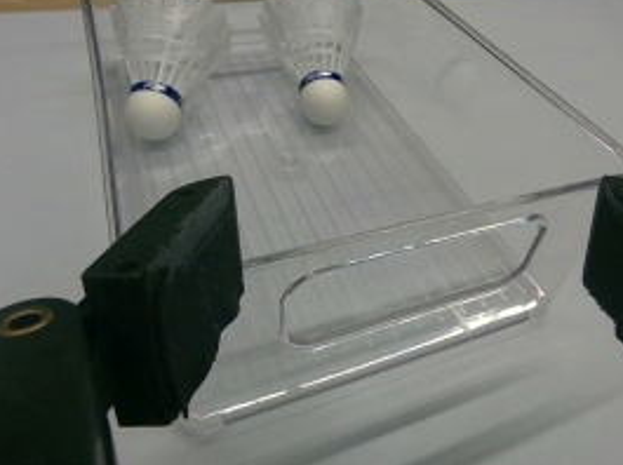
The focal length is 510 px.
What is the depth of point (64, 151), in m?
0.251
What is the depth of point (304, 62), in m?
0.282
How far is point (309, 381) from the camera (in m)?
0.181
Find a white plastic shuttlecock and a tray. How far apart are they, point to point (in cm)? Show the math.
White plastic shuttlecock: at (172, 27), depth ≈ 25.8 cm
Tray: at (351, 287), depth ≈ 21.1 cm
Gap across the image ≈ 15.8 cm
Depth gap = 25.8 − 21.1 = 4.7 cm
Straight-line distance = √(gap across the image² + depth gap²) = √(15.8² + 4.7²) = 16.5 cm
